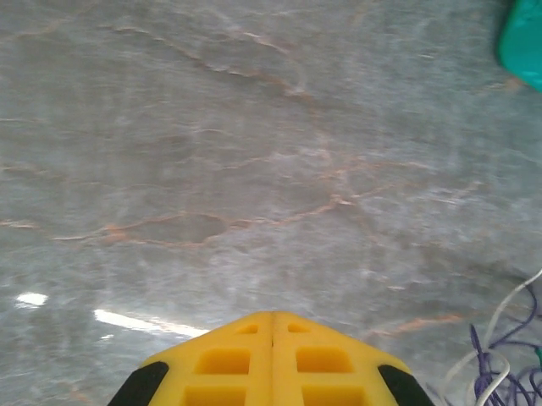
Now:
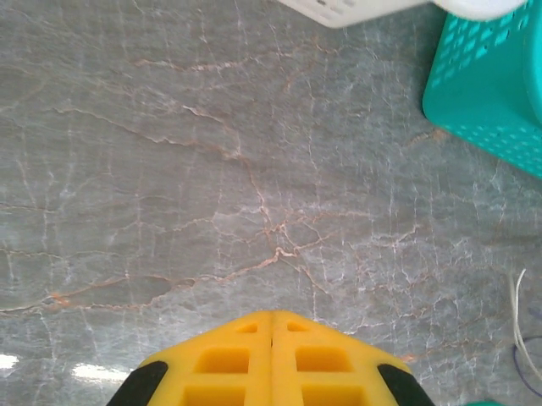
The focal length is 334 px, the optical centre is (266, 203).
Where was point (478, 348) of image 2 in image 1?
[523, 312]
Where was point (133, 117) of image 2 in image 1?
[194, 41]
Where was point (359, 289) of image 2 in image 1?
[413, 244]
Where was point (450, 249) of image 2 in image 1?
[509, 211]
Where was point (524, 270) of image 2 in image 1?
out of view
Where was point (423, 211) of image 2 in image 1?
[485, 168]
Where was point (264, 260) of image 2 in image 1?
[321, 207]
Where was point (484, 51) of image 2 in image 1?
out of view
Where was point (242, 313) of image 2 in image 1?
[295, 259]
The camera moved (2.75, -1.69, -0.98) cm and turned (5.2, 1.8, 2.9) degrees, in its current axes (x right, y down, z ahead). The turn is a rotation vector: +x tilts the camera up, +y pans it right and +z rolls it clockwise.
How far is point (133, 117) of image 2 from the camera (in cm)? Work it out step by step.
In image 1: (194, 41)
Lens distortion: small
Without the rotation = (194, 41) rotated by (-5.2, -1.8, -2.9) degrees = (179, 80)
Shift in x = 179 - 133 = 46 px
Pixels from centre = 179 - 266 = -87 px
Depth = (focal length * move right - pixels from centre * move ahead) / shift = (334 * 2.75 - (-87) * (-0.98)) / 46 = (918.5 - 85.26) / 46 = 833.24 / 46 = 18.1 cm
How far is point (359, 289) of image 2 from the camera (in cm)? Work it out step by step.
In image 1: (413, 244)
Lens distortion: small
Without the rotation = (413, 244) rotated by (-5.2, -1.8, -2.9) degrees = (405, 267)
Shift in x = 405 - 359 = 46 px
Pixels from centre = 405 - 266 = 139 px
Depth = (focal length * move right - pixels from centre * move ahead) / shift = (334 * 2.75 - 139 * (-0.98)) / 46 = (918.5 - (-136.22)) / 46 = 1054.72 / 46 = 22.9 cm
